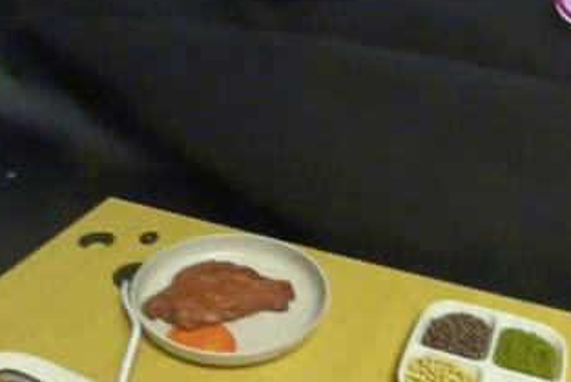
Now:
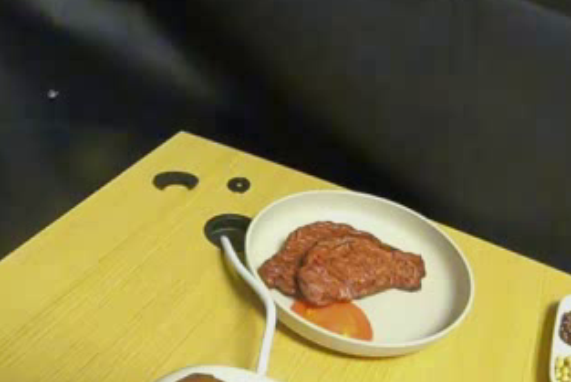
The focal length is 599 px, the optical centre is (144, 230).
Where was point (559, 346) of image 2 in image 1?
[415, 347]
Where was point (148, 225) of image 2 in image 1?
[69, 278]
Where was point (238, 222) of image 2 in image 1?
[136, 267]
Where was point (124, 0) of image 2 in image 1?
[51, 91]
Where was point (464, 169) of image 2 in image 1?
[345, 203]
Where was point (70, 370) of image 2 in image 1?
out of view
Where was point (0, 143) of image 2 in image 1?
out of view
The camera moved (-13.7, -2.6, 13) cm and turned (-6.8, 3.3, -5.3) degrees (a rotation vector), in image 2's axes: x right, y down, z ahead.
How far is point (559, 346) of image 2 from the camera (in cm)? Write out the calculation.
In image 1: (415, 347)
Lens distortion: too large to triangulate
Estimated depth ≈ 41.9 cm
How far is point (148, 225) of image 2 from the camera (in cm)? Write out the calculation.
In image 1: (69, 278)
Lens distortion: too large to triangulate
Estimated depth ≈ 58.1 cm
